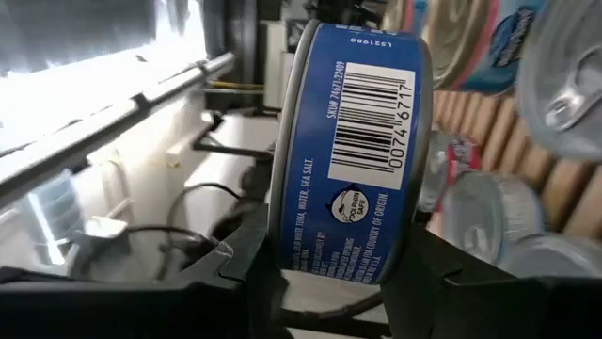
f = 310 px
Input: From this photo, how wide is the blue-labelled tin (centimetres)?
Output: 3.6 cm
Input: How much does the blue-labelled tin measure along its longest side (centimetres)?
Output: 6.8 cm
